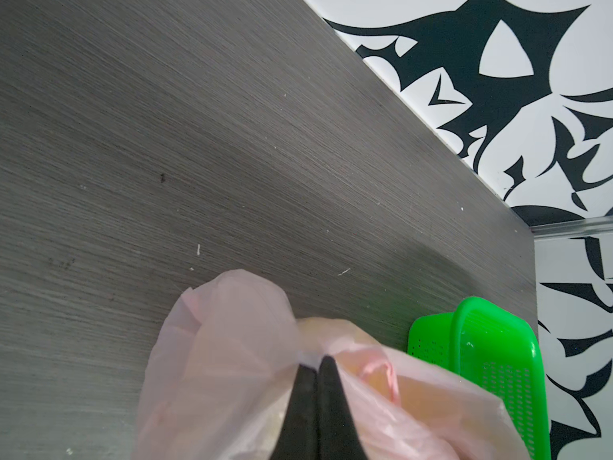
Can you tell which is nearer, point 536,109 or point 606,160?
point 536,109

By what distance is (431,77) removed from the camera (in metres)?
0.484

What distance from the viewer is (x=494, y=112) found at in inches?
20.19

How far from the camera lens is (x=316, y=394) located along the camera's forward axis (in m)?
0.071

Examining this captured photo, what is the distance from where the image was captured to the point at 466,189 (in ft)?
1.938

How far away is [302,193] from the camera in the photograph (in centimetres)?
34.7

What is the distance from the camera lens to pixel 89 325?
0.219 metres

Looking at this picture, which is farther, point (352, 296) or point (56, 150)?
point (352, 296)

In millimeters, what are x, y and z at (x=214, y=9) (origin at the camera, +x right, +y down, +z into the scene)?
(-108, -244, 314)

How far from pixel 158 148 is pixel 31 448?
0.228 metres

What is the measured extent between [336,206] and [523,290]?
2.072ft

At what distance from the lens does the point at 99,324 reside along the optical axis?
0.222m

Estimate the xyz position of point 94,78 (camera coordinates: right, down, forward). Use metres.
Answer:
(-0.188, -0.126, 0.241)

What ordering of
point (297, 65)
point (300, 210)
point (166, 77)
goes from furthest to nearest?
point (297, 65)
point (300, 210)
point (166, 77)

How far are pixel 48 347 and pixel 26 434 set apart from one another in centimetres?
5.1

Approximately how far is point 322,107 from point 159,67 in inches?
8.20

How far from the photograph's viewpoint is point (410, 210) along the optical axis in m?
0.467

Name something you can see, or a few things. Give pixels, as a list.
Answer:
- thin twisted pink strand (393, 381)
